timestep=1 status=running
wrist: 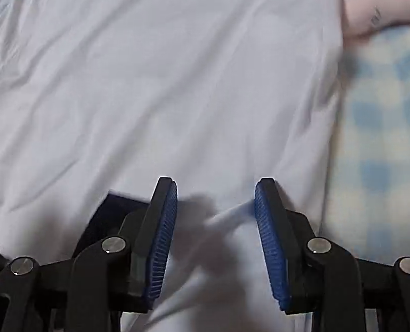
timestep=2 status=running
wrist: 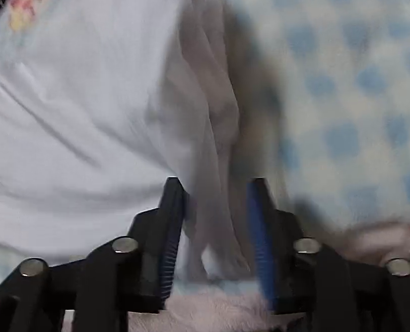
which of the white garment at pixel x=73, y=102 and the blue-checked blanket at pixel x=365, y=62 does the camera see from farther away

The white garment.

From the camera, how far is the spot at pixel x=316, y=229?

133 mm.

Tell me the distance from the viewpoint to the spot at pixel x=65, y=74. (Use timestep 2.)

167 mm.

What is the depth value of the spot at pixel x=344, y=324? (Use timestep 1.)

56 mm.

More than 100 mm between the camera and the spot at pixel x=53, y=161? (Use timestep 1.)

Yes.

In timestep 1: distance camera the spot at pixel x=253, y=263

125 mm.

